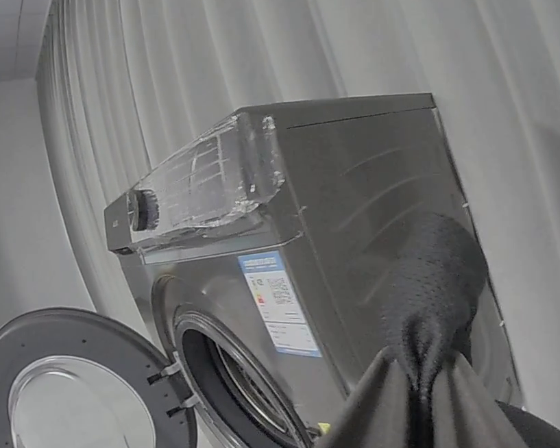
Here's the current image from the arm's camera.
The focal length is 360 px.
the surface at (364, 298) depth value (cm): 36.7
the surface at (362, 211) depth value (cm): 38.9
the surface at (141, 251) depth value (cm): 60.8
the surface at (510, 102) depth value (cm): 49.3
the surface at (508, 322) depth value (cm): 57.7
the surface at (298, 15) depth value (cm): 81.9
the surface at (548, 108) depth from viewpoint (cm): 42.3
